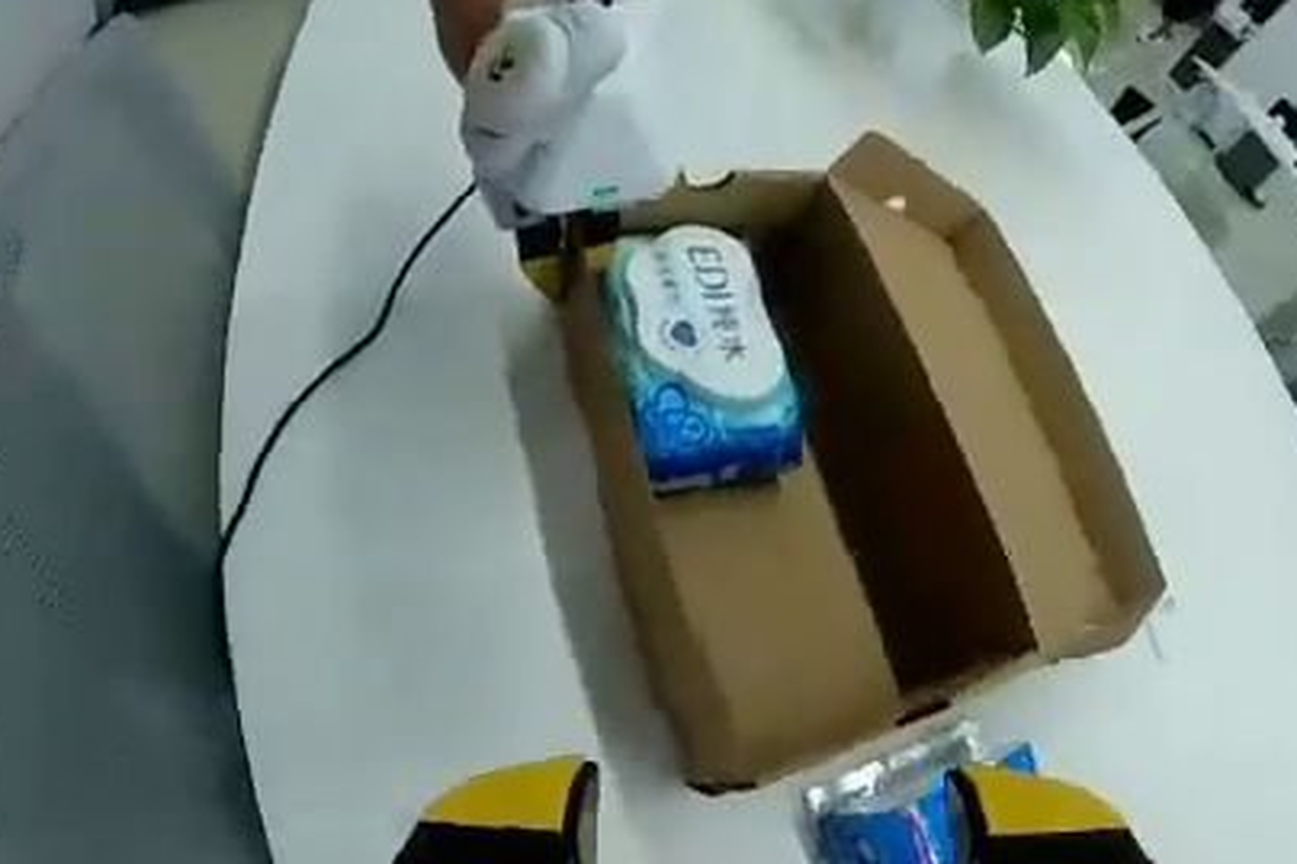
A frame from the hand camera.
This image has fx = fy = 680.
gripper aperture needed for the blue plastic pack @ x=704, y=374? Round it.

Approximately 8 centimeters.

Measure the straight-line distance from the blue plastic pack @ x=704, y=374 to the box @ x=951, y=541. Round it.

14 centimeters

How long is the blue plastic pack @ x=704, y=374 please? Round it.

I'd guess 13 centimeters.

